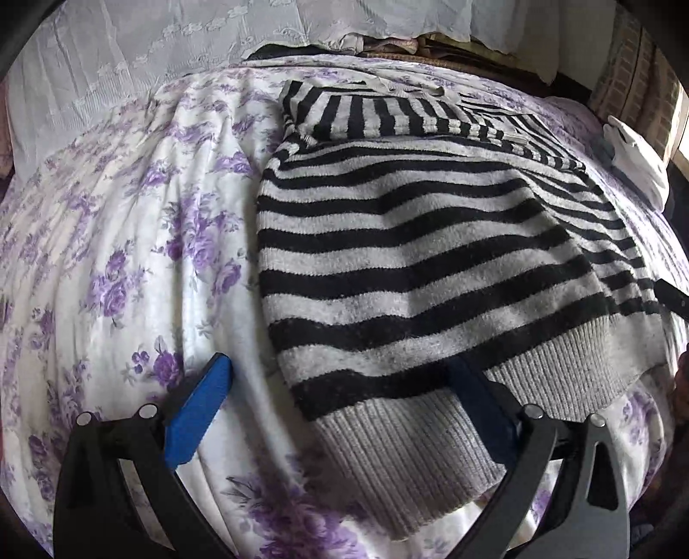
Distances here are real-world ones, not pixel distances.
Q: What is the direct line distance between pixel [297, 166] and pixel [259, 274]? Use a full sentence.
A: Pixel [259, 274] lies at a distance from pixel [297, 166] of about 10.3 cm.
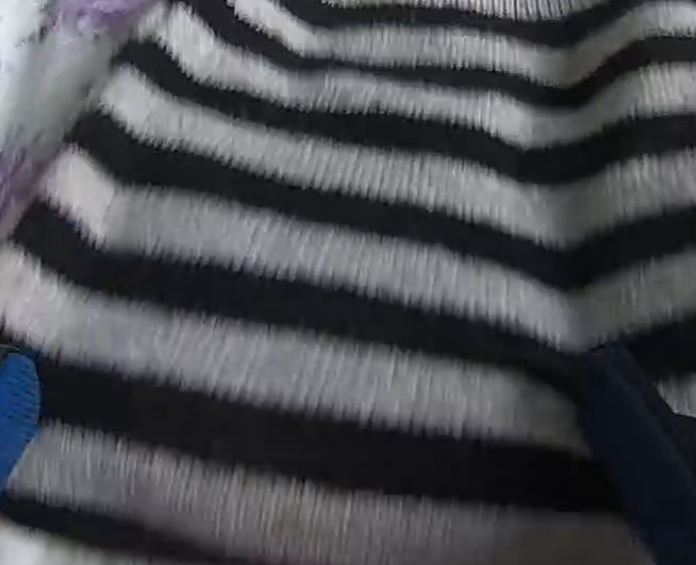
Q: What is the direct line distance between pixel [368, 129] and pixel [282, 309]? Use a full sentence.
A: Pixel [282, 309] lies at a distance from pixel [368, 129] of about 6.0 cm.
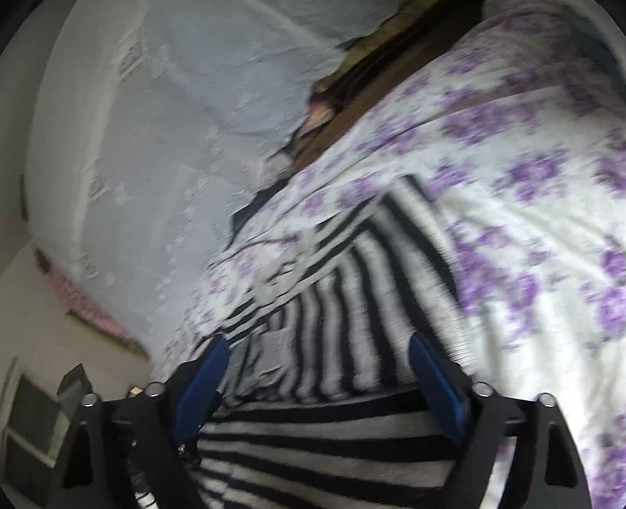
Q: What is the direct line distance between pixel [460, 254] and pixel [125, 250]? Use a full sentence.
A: Pixel [125, 250] lies at a distance from pixel [460, 254] of about 103.4 cm.
